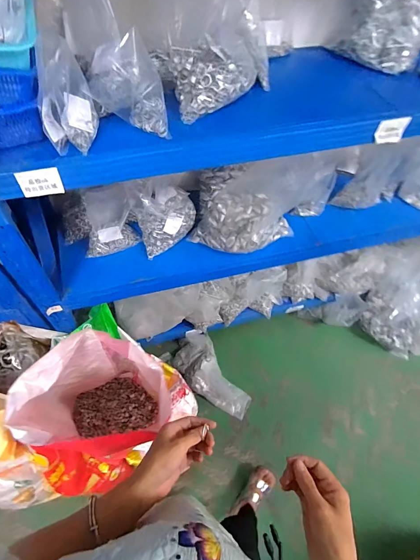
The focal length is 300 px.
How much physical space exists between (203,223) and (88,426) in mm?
792

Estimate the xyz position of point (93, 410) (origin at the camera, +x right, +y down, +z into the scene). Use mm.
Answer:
(-408, 454, 981)

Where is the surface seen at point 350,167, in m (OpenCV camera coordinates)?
(0.574, -0.458, 1.371)

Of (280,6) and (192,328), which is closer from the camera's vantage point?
(280,6)

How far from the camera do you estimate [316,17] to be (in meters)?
0.93

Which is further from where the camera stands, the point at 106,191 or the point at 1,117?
the point at 106,191

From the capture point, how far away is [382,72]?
3.131 feet

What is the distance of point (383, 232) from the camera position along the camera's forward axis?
1.40 meters

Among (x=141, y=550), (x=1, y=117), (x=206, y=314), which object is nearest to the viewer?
(x=141, y=550)

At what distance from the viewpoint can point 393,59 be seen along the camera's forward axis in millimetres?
927

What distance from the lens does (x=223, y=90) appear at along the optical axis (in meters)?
0.70

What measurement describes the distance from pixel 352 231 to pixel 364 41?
0.63m

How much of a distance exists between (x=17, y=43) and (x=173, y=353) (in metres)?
1.23

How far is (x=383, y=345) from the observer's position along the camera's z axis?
1.58 metres

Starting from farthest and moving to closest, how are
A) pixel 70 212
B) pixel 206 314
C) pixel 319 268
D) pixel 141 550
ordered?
pixel 319 268 > pixel 206 314 > pixel 70 212 > pixel 141 550

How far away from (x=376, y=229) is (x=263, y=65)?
85.0 cm

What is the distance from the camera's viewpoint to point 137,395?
103.8 centimetres

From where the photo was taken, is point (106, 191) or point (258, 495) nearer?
point (106, 191)

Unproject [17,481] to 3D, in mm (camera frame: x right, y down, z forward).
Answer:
(-646, 675, 902)

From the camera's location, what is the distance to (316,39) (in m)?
0.98

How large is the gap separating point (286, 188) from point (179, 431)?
860mm

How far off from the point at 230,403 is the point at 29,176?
1.16 metres

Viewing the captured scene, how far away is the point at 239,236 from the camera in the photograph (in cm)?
101.0
